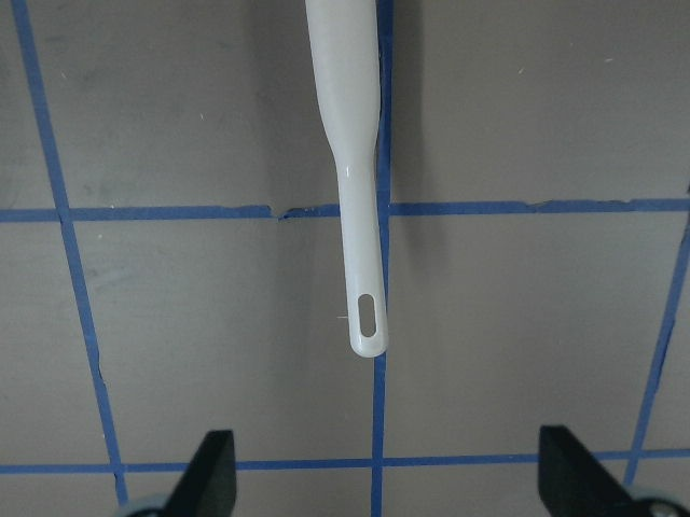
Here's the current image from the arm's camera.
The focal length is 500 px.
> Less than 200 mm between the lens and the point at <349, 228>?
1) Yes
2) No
2)
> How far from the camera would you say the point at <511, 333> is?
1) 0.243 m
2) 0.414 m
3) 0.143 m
2)
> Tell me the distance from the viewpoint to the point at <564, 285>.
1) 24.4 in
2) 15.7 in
2)
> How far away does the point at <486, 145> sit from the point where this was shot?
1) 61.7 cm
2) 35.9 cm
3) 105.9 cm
2)
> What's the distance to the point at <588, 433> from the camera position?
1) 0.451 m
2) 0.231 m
1)
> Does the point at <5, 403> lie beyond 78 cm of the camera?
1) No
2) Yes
1)
